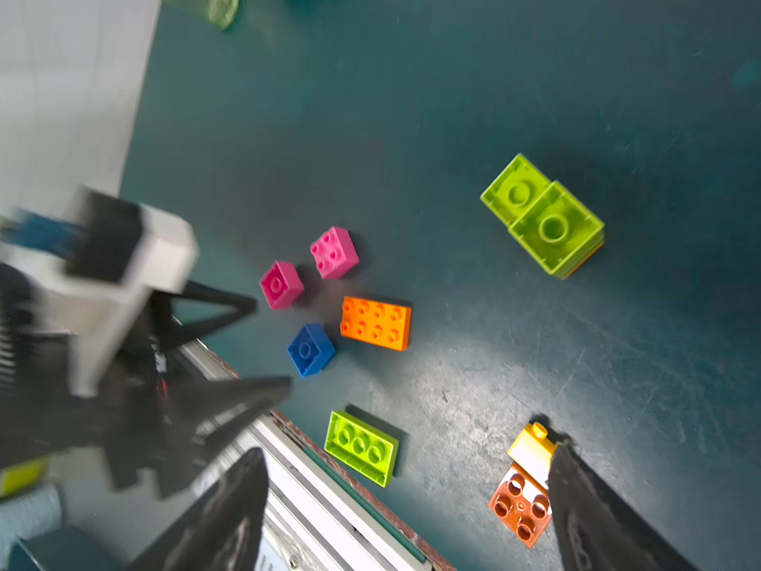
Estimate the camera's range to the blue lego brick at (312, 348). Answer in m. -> ~0.306 metres
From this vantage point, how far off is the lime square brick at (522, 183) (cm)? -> ~20.1 centimetres
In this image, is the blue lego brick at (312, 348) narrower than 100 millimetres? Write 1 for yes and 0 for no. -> 1
